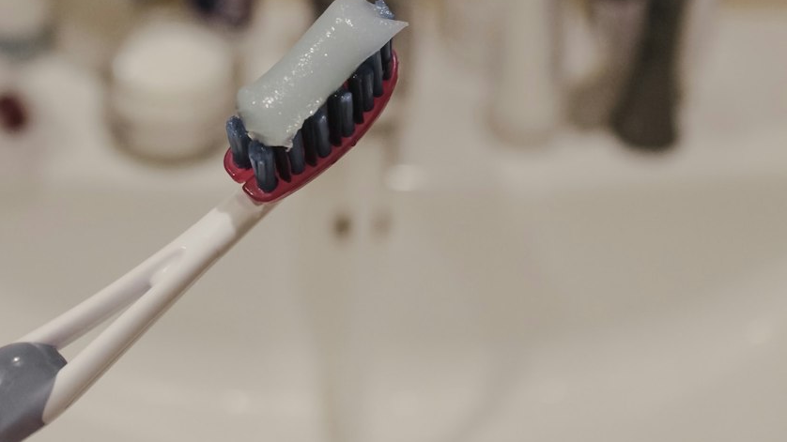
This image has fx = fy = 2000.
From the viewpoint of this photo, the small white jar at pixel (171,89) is eight hundred fifty-five millimetres away.
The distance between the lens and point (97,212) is eight hundred sixty-five millimetres.
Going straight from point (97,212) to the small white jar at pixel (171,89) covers sixty-four millimetres.
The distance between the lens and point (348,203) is eight hundred fifty-four millimetres.
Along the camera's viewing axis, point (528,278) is eight hundred seventy-seven millimetres out.
